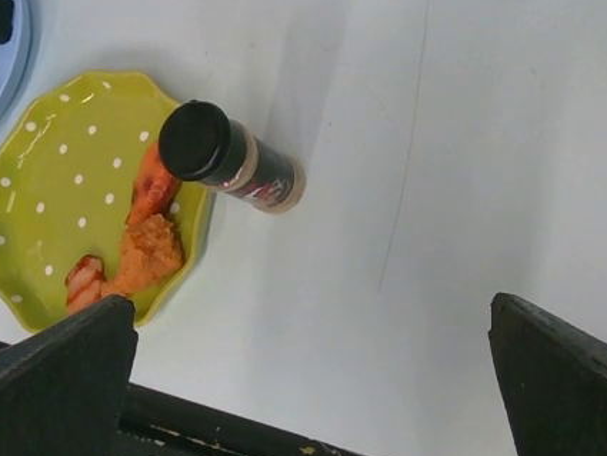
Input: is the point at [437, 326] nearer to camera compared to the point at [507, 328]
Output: no
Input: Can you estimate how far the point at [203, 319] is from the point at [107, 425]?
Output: 0.282 metres
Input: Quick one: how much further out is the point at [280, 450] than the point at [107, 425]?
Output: 0.249 metres
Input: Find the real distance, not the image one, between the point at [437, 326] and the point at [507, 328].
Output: 0.221 metres
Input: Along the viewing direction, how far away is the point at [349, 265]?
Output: 0.376 metres
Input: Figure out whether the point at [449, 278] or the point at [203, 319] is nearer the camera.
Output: the point at [449, 278]
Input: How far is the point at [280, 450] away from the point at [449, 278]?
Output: 0.149 metres
